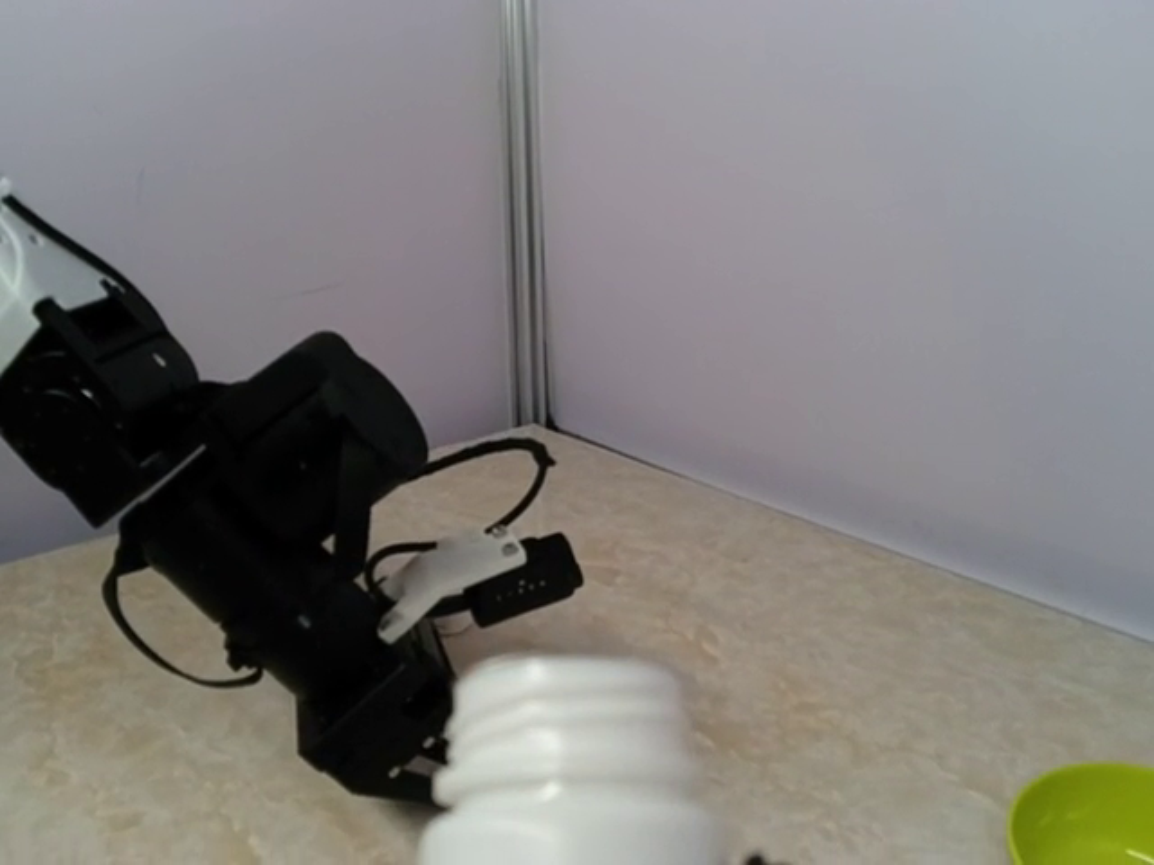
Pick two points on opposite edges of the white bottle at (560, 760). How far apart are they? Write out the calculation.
Actual size ≈ 2.5 cm
Edges: (449, 760), (693, 760)
Apparent size = 693 - 449 = 244 px
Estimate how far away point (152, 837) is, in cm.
40.7
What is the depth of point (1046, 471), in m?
0.622
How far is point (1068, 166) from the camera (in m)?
0.565
